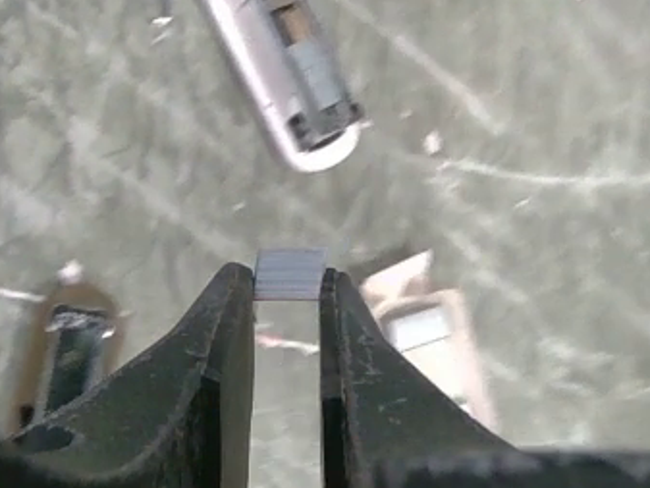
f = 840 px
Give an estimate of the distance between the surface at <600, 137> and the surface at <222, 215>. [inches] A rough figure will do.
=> 7 inches
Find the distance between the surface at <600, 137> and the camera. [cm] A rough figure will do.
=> 36 centimeters
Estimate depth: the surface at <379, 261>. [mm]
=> 309 millimeters
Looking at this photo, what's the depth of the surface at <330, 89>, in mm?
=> 277 millimeters
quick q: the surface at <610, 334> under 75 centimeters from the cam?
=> Yes
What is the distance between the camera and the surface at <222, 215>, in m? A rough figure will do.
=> 0.29 meters
